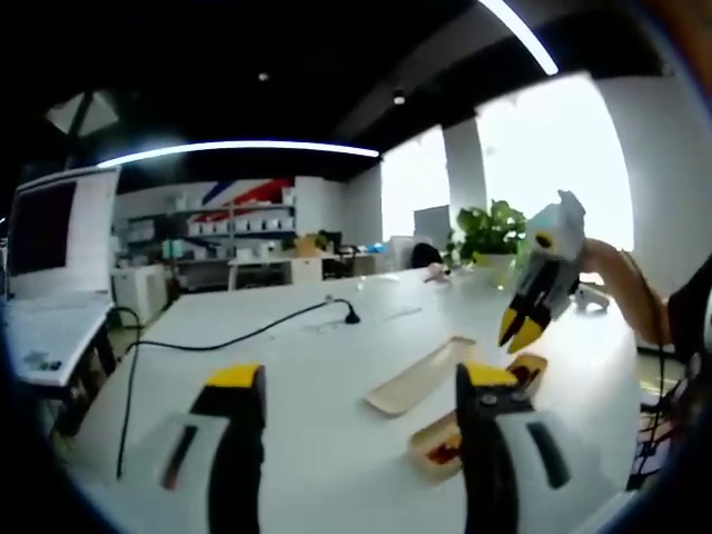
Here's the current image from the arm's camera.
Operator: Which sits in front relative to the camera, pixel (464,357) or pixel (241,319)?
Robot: Pixel (464,357)
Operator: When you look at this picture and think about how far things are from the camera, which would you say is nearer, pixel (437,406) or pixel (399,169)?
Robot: Pixel (437,406)
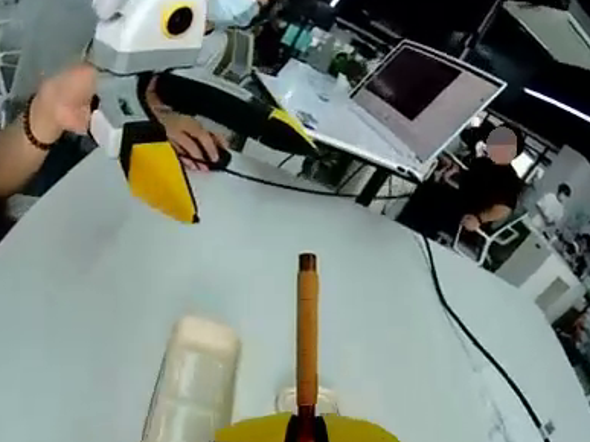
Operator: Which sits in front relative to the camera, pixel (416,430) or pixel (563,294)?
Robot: Pixel (416,430)
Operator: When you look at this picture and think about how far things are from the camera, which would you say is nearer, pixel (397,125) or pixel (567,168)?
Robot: Pixel (397,125)
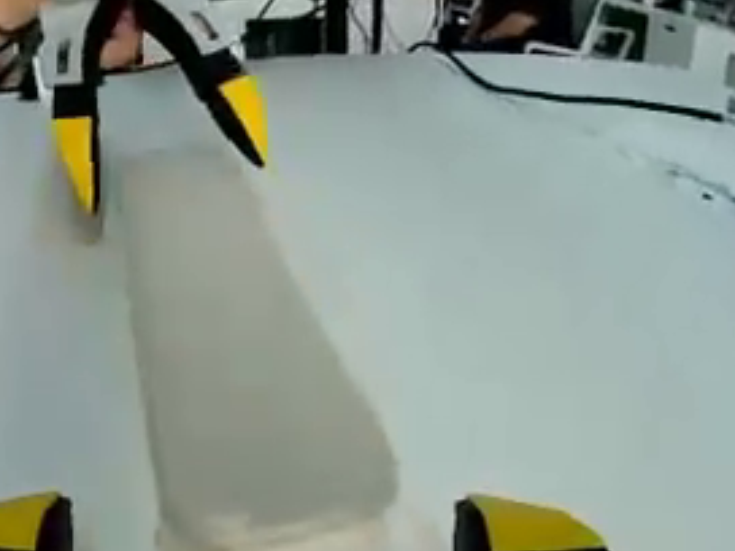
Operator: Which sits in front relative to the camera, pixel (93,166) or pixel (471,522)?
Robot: Pixel (471,522)
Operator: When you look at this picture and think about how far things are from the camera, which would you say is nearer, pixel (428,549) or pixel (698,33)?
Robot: Pixel (428,549)
